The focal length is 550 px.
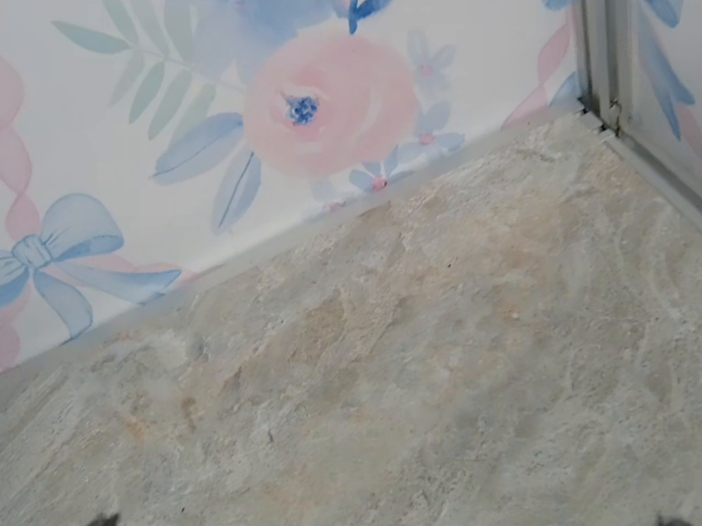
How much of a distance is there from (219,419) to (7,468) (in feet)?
0.582

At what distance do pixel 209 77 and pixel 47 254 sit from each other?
7.98 inches

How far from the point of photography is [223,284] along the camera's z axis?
1.582 feet

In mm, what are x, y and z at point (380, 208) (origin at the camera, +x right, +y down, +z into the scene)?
(26, -44, 472)

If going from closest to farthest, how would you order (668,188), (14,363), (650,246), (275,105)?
(650,246) → (668,188) → (275,105) → (14,363)

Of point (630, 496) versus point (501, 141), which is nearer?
point (630, 496)

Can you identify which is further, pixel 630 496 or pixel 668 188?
pixel 668 188

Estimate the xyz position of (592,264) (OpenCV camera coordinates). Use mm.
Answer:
(163, 0, 360)

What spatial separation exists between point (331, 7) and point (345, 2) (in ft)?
0.037

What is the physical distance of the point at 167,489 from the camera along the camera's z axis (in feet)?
1.237

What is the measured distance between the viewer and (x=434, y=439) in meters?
0.329

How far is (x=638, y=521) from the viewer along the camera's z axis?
266 millimetres

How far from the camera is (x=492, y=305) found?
37.2 centimetres

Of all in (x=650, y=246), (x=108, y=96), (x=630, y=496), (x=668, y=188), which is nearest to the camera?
(x=630, y=496)

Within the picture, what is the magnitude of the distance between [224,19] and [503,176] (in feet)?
0.788

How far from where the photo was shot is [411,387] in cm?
35.6

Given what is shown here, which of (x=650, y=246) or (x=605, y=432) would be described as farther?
(x=650, y=246)

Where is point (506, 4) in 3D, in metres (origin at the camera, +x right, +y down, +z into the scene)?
(0.130, -0.202, 0.444)

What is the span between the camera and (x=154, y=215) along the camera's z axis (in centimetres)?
49.3

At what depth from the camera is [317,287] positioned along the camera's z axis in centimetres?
43.9

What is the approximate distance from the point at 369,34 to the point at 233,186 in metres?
0.169

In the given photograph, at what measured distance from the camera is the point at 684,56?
14.51 inches

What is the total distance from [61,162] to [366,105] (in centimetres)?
24.4
